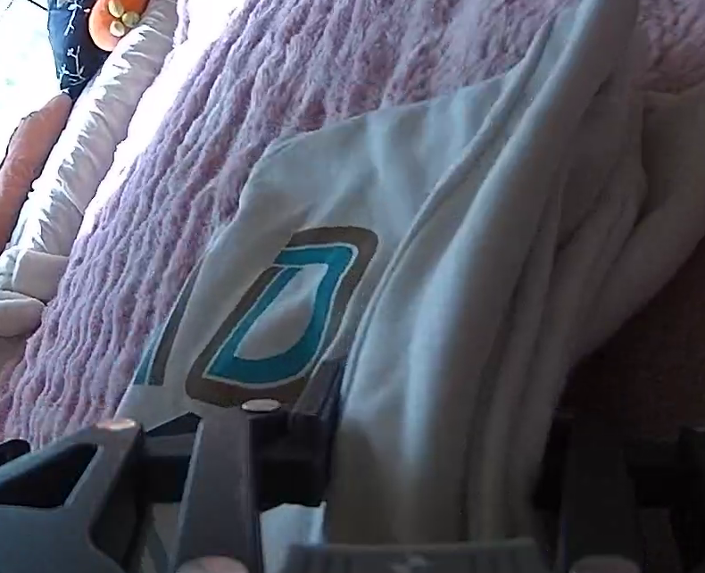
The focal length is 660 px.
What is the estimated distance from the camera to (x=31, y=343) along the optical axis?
1.073 m

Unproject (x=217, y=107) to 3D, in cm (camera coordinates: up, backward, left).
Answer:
(18.8, -68.9, 14.6)

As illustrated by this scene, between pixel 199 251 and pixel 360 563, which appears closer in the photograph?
pixel 360 563

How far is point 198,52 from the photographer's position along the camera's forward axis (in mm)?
1073

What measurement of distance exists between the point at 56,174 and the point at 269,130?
1.064 meters

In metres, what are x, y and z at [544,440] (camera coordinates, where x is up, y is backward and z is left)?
(-0.023, -0.096, -0.028)

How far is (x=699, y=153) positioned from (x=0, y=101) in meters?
2.345

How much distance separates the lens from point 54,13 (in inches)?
63.13

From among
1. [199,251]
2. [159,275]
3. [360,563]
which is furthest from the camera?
[159,275]

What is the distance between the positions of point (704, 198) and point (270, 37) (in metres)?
0.616

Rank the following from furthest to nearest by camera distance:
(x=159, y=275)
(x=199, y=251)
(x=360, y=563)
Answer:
1. (x=159, y=275)
2. (x=199, y=251)
3. (x=360, y=563)

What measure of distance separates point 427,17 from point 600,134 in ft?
0.815

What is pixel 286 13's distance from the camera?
2.240 ft

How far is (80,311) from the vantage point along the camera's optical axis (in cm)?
82.5

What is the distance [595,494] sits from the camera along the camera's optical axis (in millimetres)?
72

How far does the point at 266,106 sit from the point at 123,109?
1008 millimetres

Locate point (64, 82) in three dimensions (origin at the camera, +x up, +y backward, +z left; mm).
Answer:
(561, -1730, 835)

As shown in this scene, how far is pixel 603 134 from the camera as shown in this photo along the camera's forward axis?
0.119 meters

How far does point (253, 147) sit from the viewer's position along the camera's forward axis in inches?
19.26

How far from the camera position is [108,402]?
534mm

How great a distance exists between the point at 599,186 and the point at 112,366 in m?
0.519
